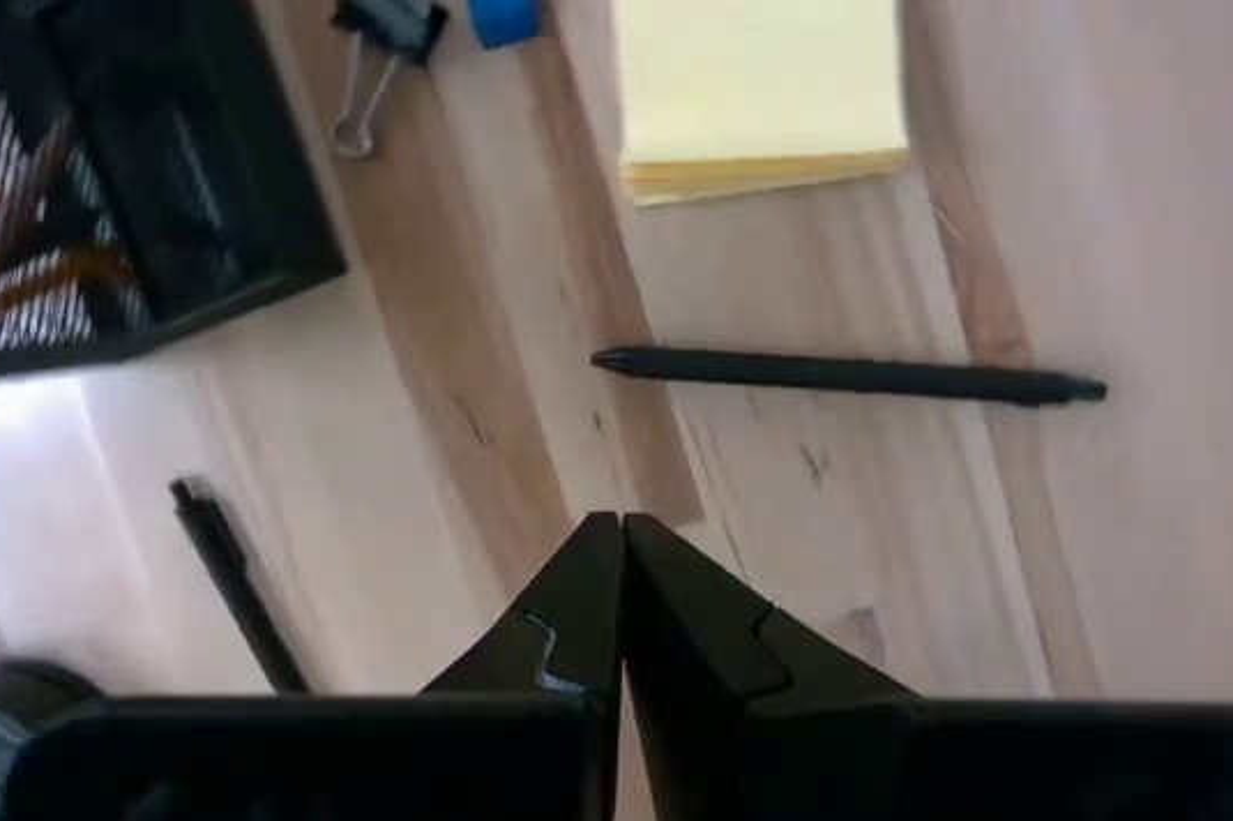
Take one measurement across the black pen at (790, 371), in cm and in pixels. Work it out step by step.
True size ≈ 14.7 cm
Edge pixels: (593, 358), (1106, 393)
Size in the image = √((1106 − 593)² + (393 − 358)²) = 514 px
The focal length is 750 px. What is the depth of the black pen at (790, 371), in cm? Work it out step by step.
Distance = focal length × true size ÷ size in the image = 750 × 14.7 ÷ 514 = 21.4 cm
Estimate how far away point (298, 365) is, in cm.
27.0
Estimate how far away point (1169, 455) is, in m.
0.210
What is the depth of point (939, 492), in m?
0.226
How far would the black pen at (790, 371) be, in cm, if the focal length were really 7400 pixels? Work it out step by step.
Distance = focal length × true size ÷ size in the image = 7400 × 14.7 ÷ 514 = 211.6 cm
